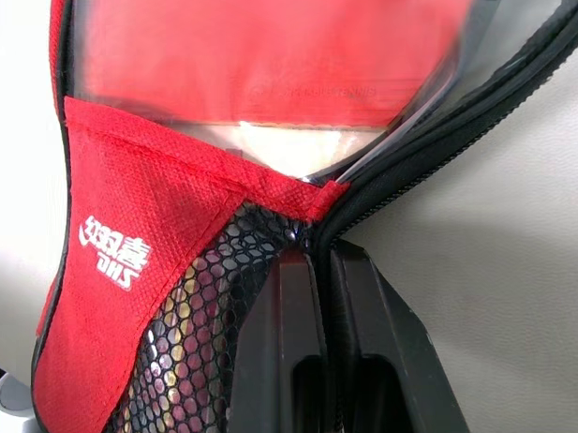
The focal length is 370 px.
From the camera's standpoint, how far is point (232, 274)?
98 mm

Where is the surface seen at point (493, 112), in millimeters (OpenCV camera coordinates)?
(39, -20, 71)

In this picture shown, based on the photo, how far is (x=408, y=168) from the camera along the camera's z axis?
78mm

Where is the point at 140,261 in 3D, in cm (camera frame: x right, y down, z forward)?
(-4.4, 1.3, 10.8)

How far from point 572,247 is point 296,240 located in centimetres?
6.8

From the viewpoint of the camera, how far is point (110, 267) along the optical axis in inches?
4.52

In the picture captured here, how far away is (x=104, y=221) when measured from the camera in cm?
11.6

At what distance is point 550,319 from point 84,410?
147mm

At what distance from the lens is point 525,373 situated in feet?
0.31

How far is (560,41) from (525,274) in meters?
0.05

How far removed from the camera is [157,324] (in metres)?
0.10

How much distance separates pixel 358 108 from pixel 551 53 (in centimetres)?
4.3

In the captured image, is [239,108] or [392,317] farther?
[239,108]

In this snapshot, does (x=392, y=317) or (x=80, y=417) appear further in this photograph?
(x=80, y=417)

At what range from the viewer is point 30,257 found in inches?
6.80

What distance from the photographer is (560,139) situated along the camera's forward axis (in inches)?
3.58
